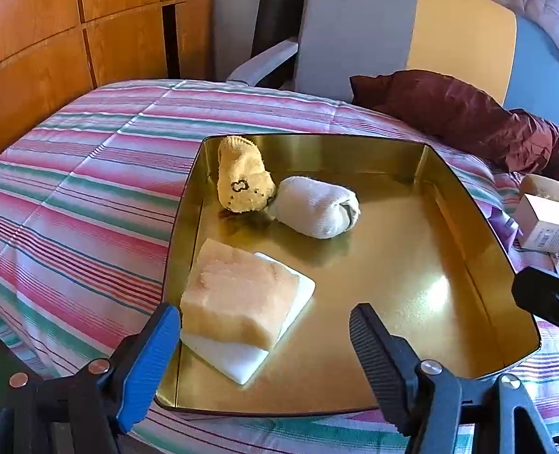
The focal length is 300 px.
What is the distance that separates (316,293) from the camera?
0.243m

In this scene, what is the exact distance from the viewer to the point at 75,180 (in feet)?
1.083

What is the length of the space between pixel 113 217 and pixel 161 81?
429 millimetres

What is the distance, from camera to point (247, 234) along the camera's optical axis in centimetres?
28.3

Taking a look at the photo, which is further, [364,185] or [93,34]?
[93,34]

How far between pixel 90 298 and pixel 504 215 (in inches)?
17.53

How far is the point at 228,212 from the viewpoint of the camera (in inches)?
11.86

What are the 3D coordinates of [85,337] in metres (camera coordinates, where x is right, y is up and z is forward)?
(-0.158, -0.091, 0.196)

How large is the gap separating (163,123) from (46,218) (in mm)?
241

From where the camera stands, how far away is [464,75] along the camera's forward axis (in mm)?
761

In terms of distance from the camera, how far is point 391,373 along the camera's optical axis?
0.075 m

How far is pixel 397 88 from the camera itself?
0.520m

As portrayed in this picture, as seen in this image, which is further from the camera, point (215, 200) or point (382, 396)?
point (215, 200)

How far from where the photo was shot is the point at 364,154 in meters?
0.342

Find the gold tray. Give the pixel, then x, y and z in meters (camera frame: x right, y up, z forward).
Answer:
(484, 276), at (0.195, -0.046, 0.233)

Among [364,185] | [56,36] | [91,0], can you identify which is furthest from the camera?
[91,0]

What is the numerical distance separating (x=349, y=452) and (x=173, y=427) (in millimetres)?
121

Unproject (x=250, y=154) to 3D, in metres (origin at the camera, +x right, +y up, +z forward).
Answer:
(-0.027, 0.069, 0.281)
